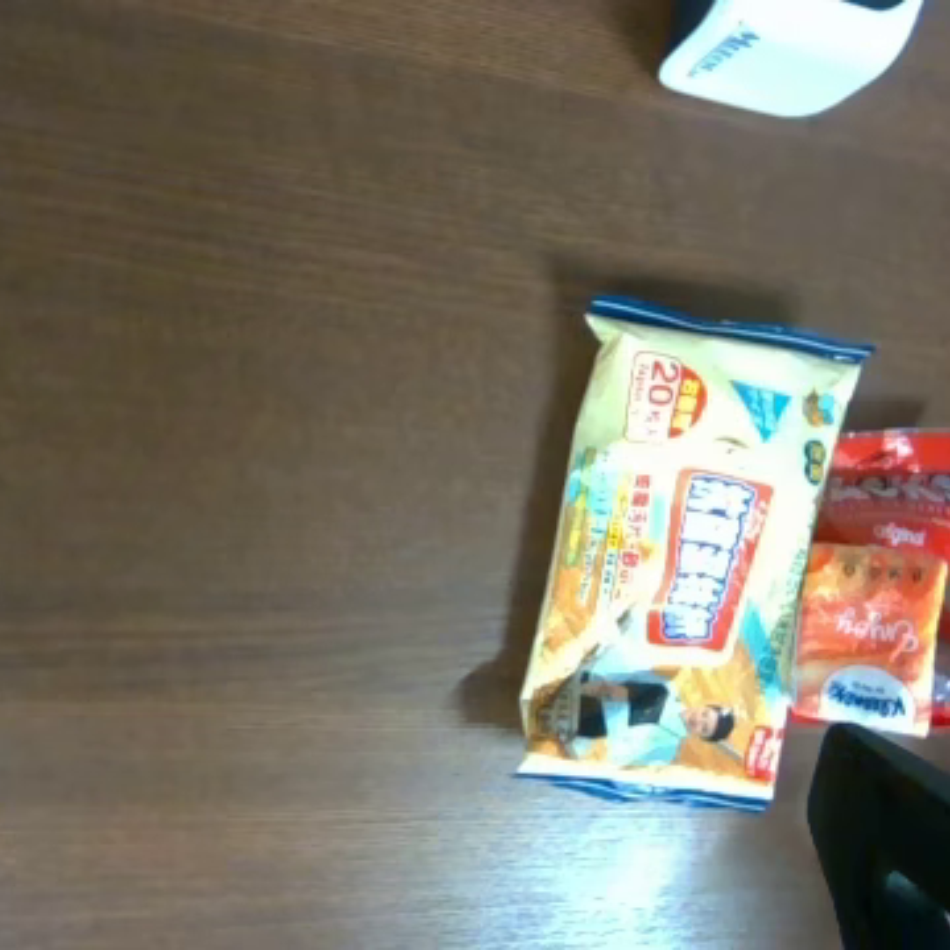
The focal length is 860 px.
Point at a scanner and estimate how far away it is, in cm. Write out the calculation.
Pixel: (787, 40)
Edges: (663, 59), (895, 59)
Size in the image = 895 - 663 = 232 px
Actual size: about 9.5 cm
Distance from the camera = focal length * actual size / size in the image = 860 * 9.5 / 232 = 35.2 cm
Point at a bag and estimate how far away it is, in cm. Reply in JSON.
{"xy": [682, 552], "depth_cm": 38.8}
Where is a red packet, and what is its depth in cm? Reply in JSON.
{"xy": [922, 486], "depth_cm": 41.6}
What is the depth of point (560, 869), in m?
0.419
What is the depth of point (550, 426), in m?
0.398
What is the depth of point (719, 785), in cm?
41.2
